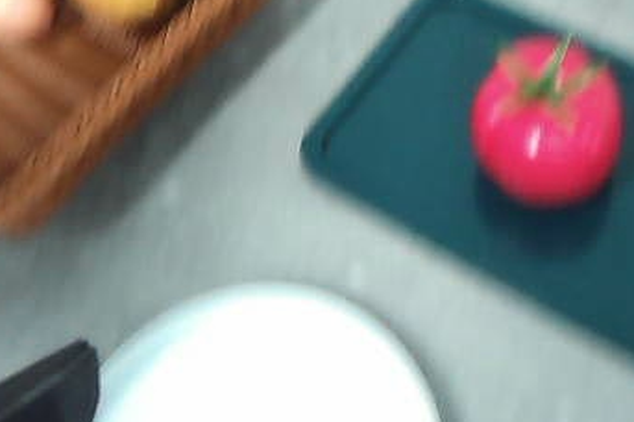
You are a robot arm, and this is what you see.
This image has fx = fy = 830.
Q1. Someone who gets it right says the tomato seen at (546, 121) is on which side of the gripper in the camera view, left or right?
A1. Right

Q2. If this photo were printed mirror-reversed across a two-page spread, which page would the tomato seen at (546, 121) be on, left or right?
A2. Left

